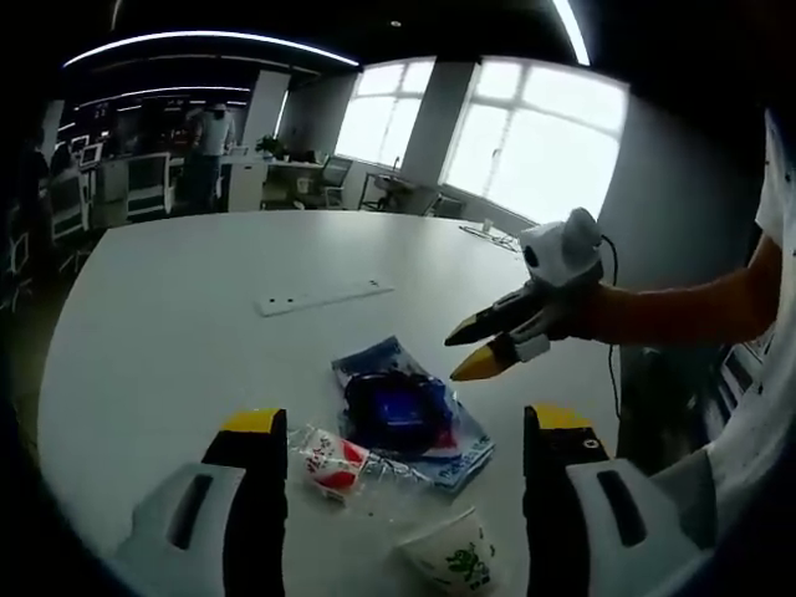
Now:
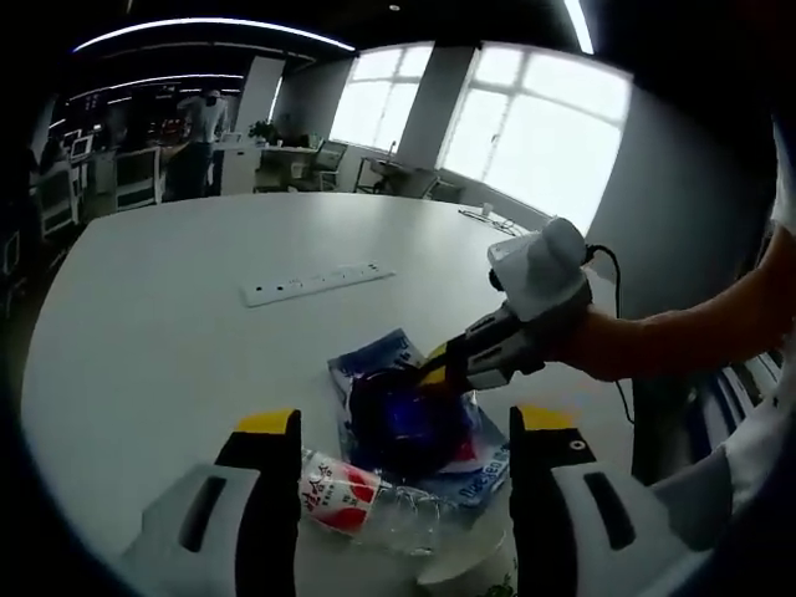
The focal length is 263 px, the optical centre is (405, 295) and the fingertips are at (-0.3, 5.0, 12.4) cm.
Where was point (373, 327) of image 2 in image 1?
[372, 334]
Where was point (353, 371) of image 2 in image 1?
[352, 371]
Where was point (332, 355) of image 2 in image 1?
[336, 356]
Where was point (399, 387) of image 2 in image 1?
[390, 385]
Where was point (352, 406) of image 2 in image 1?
[349, 398]
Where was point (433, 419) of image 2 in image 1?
[418, 411]
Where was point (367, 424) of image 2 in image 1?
[361, 413]
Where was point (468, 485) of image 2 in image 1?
[446, 468]
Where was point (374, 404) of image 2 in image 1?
[367, 398]
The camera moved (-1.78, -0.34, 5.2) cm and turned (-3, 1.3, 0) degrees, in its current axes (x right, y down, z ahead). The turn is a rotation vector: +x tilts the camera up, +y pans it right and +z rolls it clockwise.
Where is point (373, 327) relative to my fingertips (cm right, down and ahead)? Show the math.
Match in image 1: (372, 334)
Lens distortion: small
Without the rotation = (372, 334) rotated by (3, -1.3, 0) degrees = (366, 320)
Shift in x = 366 - 373 = -7 px, too small to triangulate
Depth ≈ 36.2 cm
Right of the camera = (x - centre x) · depth / focal length = (373 - 405) · 36.2 / 263 = -4.4 cm
Down from the camera = (y - centre y) · depth / focal length = (327 - 295) · 36.2 / 263 = 4.4 cm
Offset = (right, down, depth) - fingertips = (-4.4, 4.4, 36.2) - (-0.3, 5.0, 12.4) = (-4.1, -0.6, 23.8) cm
Would the fingertips close on that exact spot? no
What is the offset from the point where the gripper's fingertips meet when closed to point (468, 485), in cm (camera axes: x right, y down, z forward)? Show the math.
Match in image 1: (446, 468)
Lens distortion: too large to triangulate
Depth ≈ 18.4 cm
Right of the camera ≈ 5.6 cm
Down from the camera ≈ 17.0 cm
Offset = (right, down, depth) - fingertips = (5.6, 17.0, 18.4) - (-0.3, 5.0, 12.4) = (5.9, 12.0, 6.0) cm
Would the fingertips close on that exact spot? no
